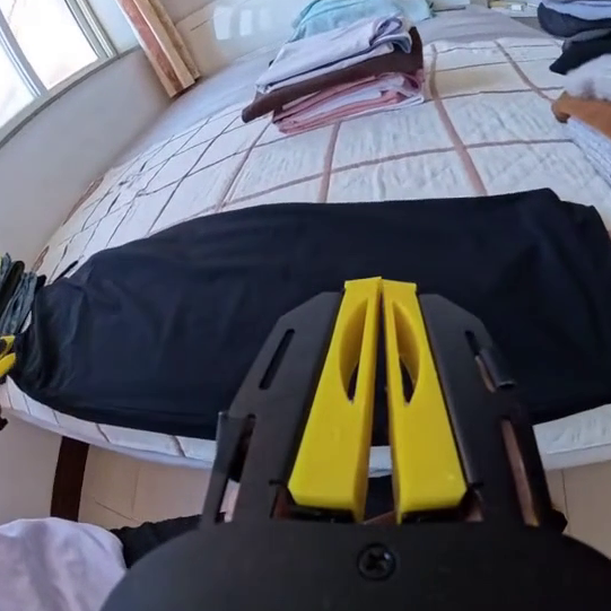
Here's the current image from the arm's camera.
**Tell me which of pixel [572, 261] and pixel [209, 155] is more distant from the lens.**
Pixel [209, 155]

**what depth is pixel [436, 417] at
Report lengths in cm. No need to be exact.**
7 centimeters

**Need depth of pixel [143, 102] from the camera. Report lengths in cm. No need to be exact.**
167 centimeters

**From where this photo was taken, how far away is pixel [610, 539] (cm)? No need to be exact.**
37 centimeters

**How far is pixel [437, 194] from me, looking through this camera (cm)? No need to be exact.**
31 centimeters

**Estimate the camera's range to pixel [241, 349]. Report lengths in cm. No need to be exact.**
31 centimeters

